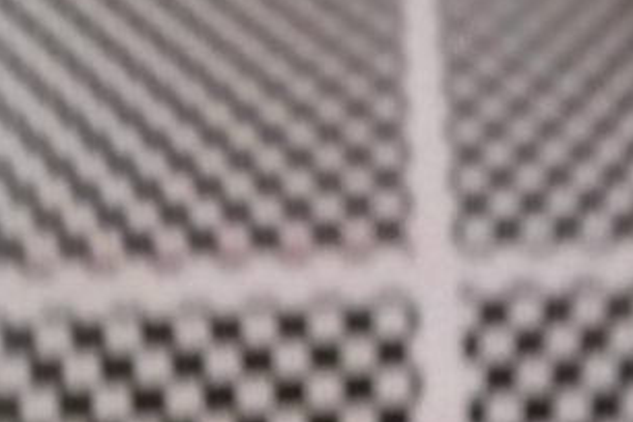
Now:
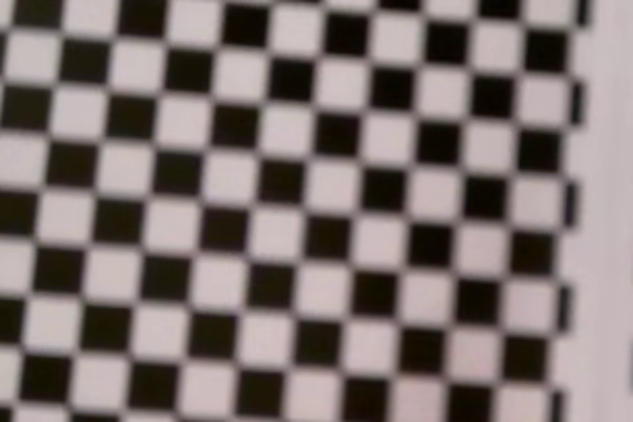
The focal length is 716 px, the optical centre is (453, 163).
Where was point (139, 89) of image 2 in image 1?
out of view
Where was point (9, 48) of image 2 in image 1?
out of view
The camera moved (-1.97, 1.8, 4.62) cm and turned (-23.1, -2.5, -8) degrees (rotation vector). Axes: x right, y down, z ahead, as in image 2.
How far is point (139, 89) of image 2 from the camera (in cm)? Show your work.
Match in image 1: out of view, so can't triangulate
Estimated depth ≈ 9.3 cm
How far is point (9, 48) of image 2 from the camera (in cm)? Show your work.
Match in image 1: out of view, so can't triangulate
Estimated depth ≈ 9.2 cm
